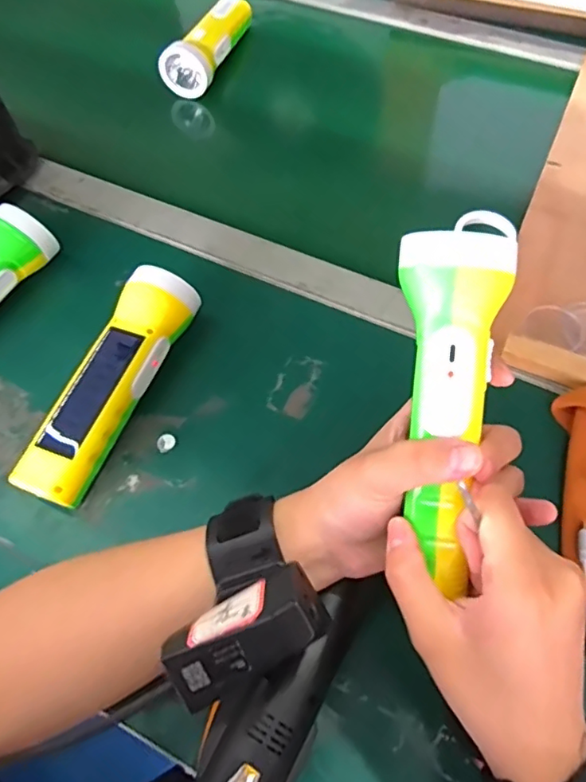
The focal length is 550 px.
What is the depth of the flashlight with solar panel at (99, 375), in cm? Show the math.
Opposite edges: (174, 274), (37, 498)
Real span ≈ 18.2 cm
Span in pixels = √((174 - 37)² + (498 - 274)²) = 263 px
Distance from the camera = focal length · real span / span in pixels = 550 · 18.2 / 263 = 38.1 cm
